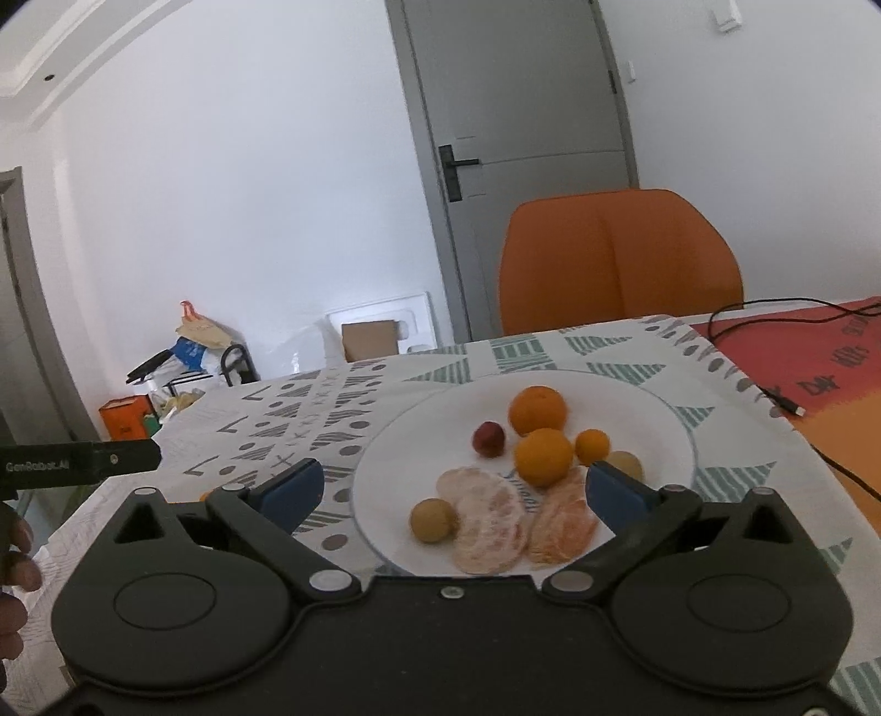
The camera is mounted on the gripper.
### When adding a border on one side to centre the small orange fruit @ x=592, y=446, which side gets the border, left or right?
right

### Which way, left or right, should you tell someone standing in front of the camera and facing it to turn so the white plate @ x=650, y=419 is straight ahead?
left

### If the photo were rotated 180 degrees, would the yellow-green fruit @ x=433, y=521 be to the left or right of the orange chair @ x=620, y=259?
right

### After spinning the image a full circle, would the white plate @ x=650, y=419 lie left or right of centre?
right

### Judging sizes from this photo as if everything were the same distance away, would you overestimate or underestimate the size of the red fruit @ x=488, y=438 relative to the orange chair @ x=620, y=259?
overestimate

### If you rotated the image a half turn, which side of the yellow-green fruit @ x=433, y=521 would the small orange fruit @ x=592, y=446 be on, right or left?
left

